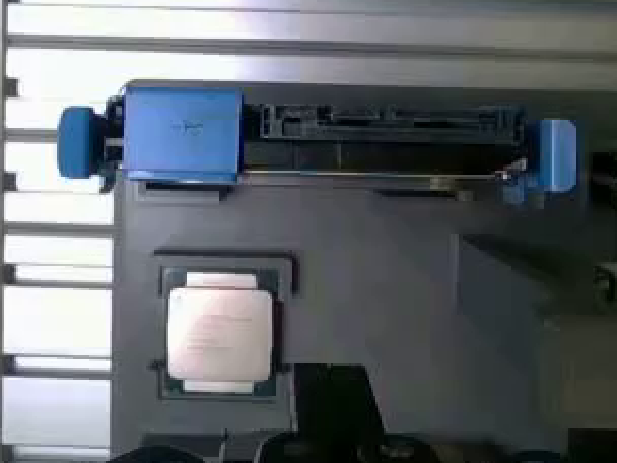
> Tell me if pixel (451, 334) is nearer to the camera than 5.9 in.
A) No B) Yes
A) No
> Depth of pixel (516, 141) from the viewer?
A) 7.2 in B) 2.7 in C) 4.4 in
A) 7.2 in
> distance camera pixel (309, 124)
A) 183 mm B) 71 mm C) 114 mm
A) 183 mm
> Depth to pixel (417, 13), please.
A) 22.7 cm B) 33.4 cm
B) 33.4 cm
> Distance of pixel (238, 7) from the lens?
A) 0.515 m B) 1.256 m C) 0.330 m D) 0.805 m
C) 0.330 m
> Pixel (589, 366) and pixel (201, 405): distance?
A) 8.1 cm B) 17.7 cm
B) 17.7 cm
